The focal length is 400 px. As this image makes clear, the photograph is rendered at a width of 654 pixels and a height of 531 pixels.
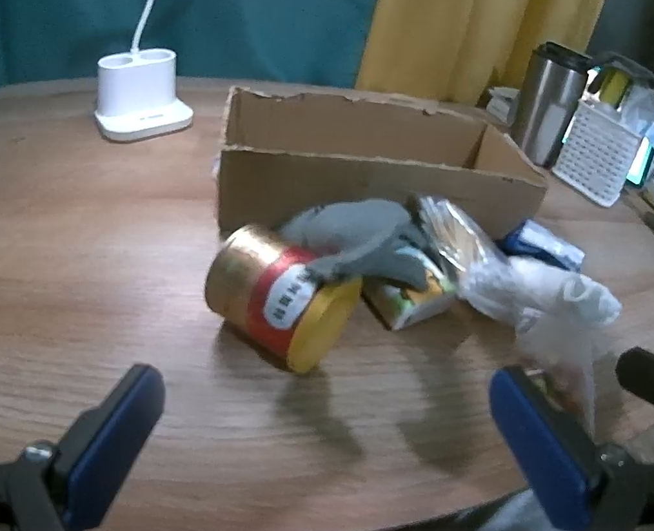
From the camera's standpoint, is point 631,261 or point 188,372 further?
point 631,261

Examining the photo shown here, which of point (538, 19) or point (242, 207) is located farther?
point (538, 19)

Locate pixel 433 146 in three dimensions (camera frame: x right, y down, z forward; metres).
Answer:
(0.107, -0.119, 0.373)

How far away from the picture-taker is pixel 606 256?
35.2 cm

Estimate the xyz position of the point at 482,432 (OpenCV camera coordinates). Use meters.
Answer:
(0.084, 0.091, 0.189)

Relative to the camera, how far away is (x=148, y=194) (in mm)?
285

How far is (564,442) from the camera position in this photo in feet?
0.224

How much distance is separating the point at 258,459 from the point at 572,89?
533mm

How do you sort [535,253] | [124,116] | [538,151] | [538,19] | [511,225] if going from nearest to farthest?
[535,253] < [511,225] < [124,116] < [538,151] < [538,19]

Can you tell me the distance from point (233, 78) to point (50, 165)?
323 millimetres

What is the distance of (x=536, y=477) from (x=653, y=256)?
1.625 ft

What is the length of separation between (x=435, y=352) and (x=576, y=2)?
71.8cm

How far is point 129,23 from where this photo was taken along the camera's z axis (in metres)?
0.425

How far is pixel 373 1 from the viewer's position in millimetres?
485

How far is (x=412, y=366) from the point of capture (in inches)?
8.45

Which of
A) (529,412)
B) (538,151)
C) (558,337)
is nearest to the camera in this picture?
(529,412)

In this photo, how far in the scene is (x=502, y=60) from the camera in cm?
63.9

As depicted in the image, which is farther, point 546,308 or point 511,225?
point 511,225

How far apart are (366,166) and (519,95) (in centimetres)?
37.7

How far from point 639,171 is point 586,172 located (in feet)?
0.552

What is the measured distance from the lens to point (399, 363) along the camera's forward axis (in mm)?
214

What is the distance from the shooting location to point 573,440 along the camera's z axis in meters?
0.068

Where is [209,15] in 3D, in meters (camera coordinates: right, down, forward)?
(-0.163, -0.348, 0.451)
